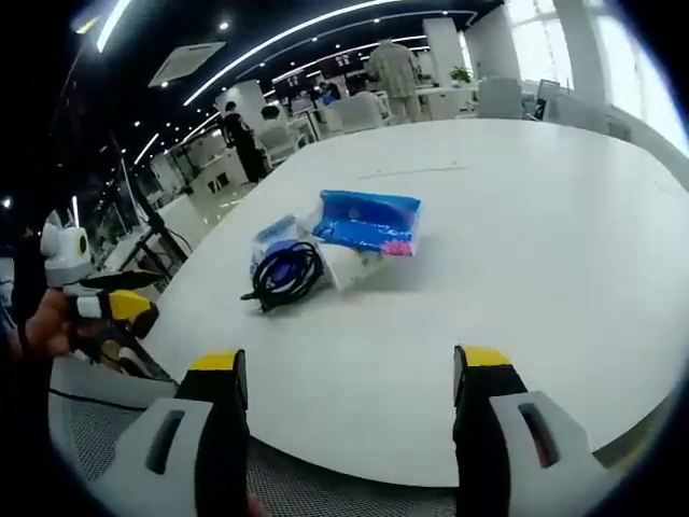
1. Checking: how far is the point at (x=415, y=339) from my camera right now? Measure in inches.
8.5 inches
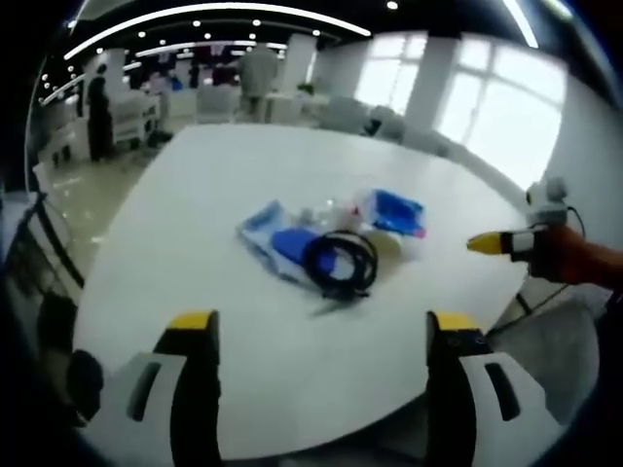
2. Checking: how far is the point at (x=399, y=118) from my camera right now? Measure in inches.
95.6 inches
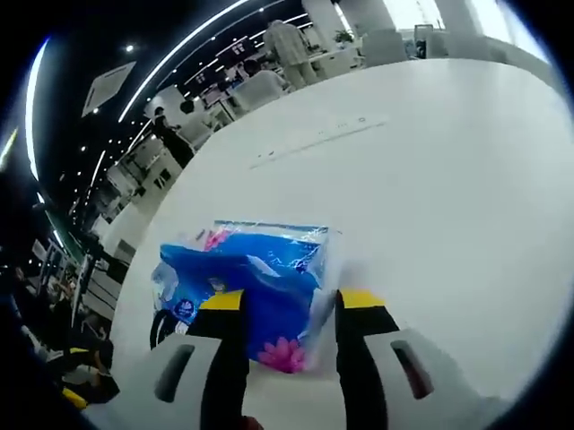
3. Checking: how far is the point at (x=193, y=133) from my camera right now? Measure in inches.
88.7 inches
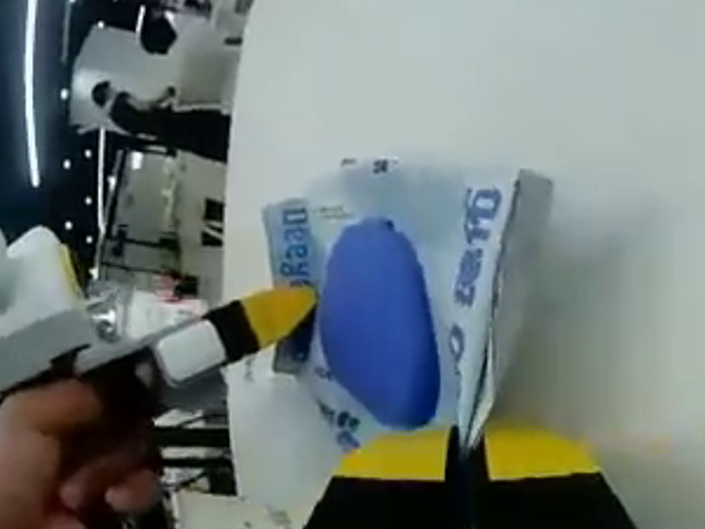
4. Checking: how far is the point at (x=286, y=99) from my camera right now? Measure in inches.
17.8 inches
